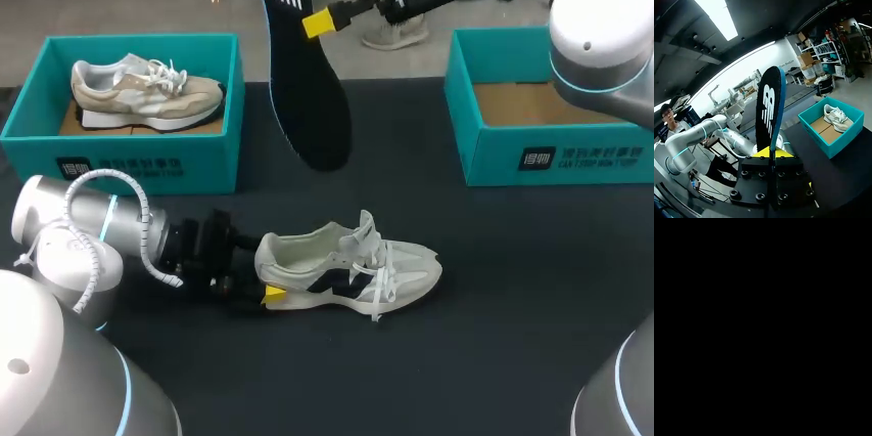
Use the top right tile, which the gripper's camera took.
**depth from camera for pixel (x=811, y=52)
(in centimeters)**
It's roughly 341.3 cm from the lens.

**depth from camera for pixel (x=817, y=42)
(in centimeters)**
Roughly 246.6 cm from the viewpoint.

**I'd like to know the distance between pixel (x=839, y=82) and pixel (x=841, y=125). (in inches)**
The distance is about 117.7 in.

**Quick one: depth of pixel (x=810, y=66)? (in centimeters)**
It's about 220.7 cm away.

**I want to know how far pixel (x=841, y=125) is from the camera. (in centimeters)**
Estimated at 42.9 cm.

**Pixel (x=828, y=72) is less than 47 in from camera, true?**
No.

